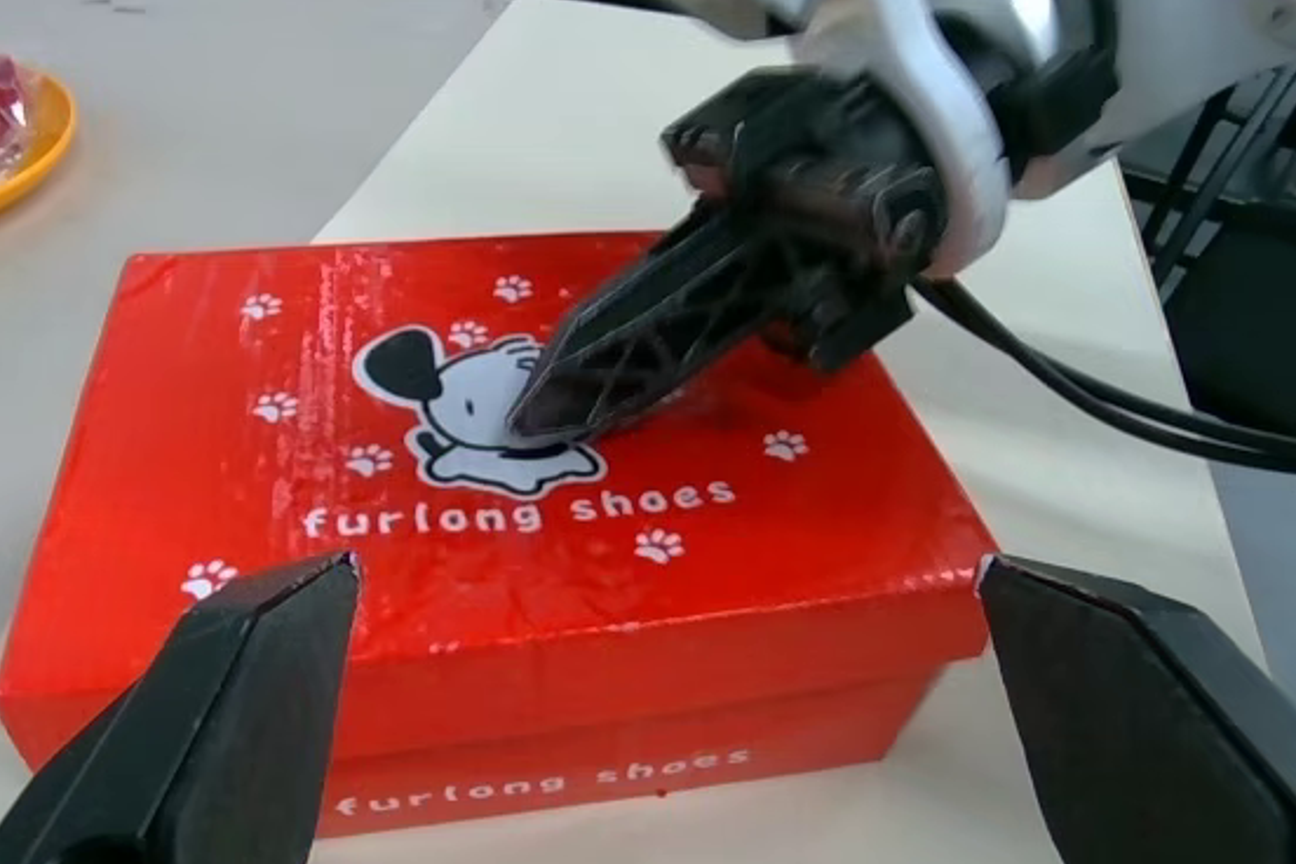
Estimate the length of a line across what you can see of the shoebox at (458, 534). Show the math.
Actual size ≈ 19.4 cm
Edges: (34, 554), (972, 511)
Apparent size = √((972 - 34)² + (554 - 511)²) = 939 px
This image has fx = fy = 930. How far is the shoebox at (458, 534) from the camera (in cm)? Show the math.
Depth = focal length × actual size / apparent size = 930 × 19.4 / 939 = 19.2 cm
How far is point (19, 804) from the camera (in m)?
0.061
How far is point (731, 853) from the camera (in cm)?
22.7
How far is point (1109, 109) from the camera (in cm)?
18.5
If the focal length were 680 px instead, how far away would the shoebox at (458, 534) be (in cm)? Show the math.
Depth = focal length × actual size / apparent size = 680 × 19.4 / 939 = 14.0 cm
